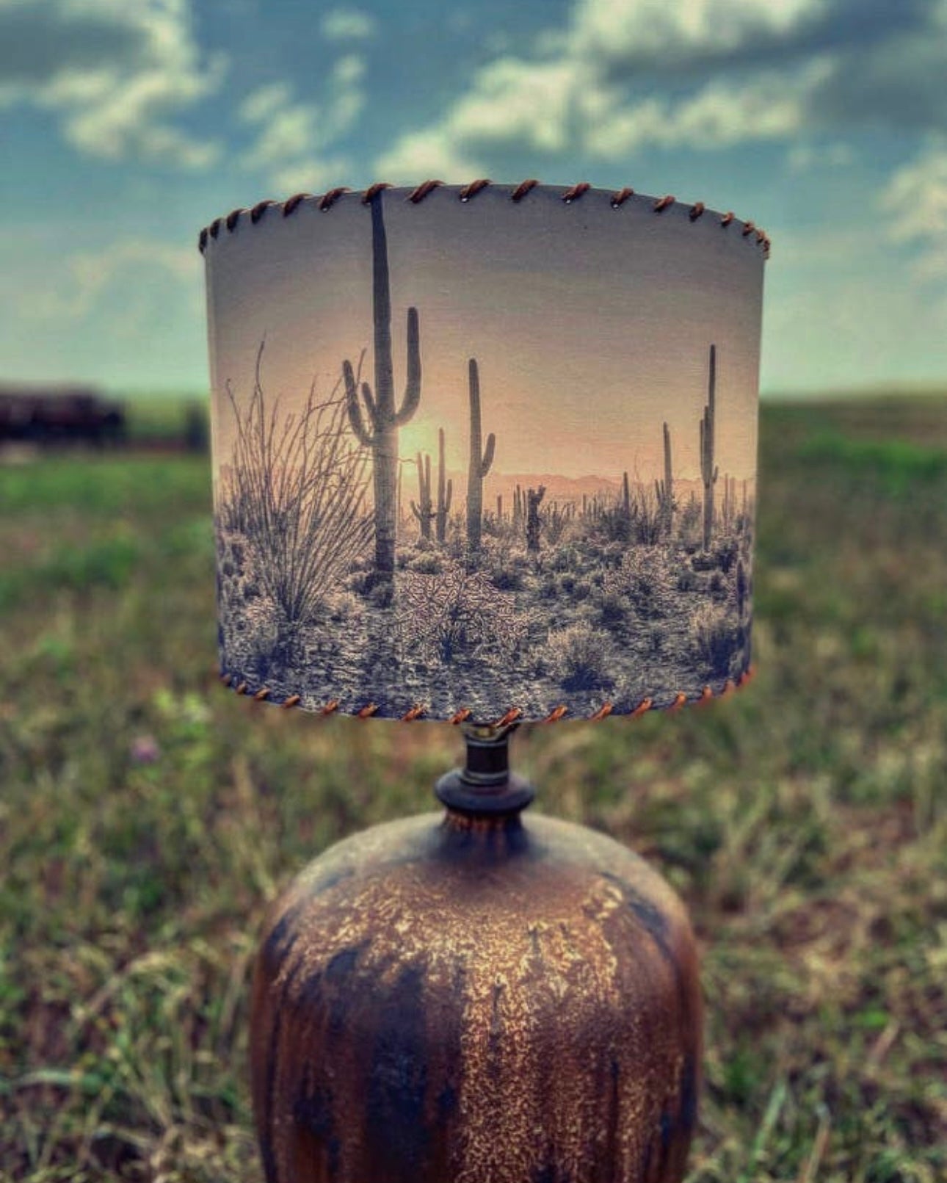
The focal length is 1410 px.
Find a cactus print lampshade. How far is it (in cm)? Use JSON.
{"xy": [485, 449], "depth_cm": 75.2}
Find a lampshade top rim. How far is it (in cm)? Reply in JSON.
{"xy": [476, 189], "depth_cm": 73.9}
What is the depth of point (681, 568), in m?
0.802
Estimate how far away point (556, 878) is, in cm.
95.9
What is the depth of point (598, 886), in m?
0.968
